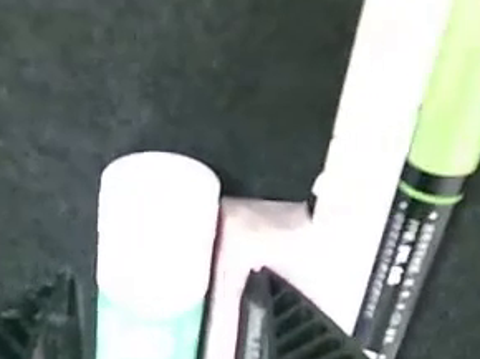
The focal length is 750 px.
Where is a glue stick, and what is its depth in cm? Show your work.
Position in the image: (148, 338)
Edge pixels: (96, 335), (200, 338)
Size in pixels = √((200 − 96)² + (338 − 335)²) = 104 px
Physical size ≈ 2.0 cm
Depth = focal length × physical size / size in pixels = 750 × 2.0 / 104 = 14.4 cm
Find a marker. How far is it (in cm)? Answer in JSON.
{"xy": [467, 124], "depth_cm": 11.8}
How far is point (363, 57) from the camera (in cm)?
11.9
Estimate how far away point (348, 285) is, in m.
0.140
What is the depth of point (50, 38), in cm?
12.3
